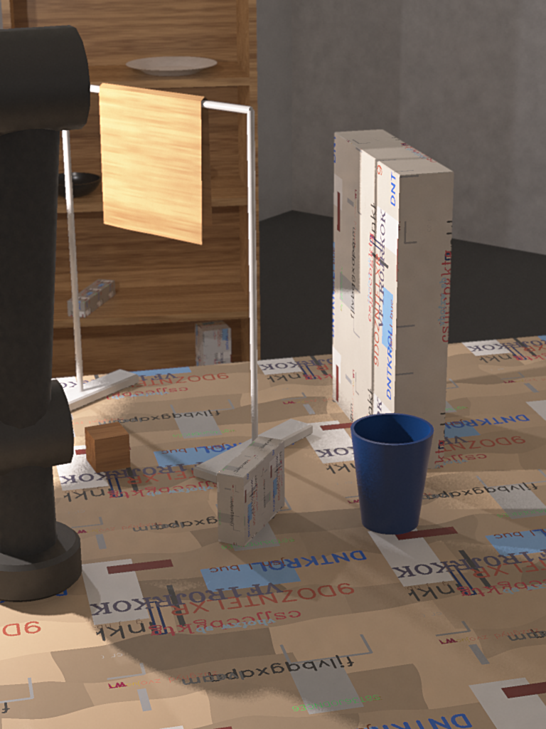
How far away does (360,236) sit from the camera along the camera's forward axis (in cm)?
150.4

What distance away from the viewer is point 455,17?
4.890 meters

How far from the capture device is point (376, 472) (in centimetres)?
132.1

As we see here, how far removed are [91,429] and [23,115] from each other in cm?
53.4

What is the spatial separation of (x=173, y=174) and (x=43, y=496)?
0.396 metres

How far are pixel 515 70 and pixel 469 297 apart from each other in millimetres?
842

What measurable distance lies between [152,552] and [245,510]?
92 millimetres

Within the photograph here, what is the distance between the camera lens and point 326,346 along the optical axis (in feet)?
13.414

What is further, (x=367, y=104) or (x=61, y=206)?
(x=367, y=104)

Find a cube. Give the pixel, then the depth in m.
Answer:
[107,447], 1.476 m

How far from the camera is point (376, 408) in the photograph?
59.31 inches

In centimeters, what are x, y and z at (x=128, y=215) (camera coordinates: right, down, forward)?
(-15.0, -15.5, 152.4)

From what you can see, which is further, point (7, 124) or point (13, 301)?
point (13, 301)

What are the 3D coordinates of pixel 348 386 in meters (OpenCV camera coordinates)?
(0.083, 0.024, 1.598)

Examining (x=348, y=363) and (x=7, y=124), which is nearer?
(x=7, y=124)

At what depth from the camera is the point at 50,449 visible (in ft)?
3.966

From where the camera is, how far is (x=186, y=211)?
1.472m

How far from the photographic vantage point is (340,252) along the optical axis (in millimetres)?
1579

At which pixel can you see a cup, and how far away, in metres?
(391, 470), 1.316 metres
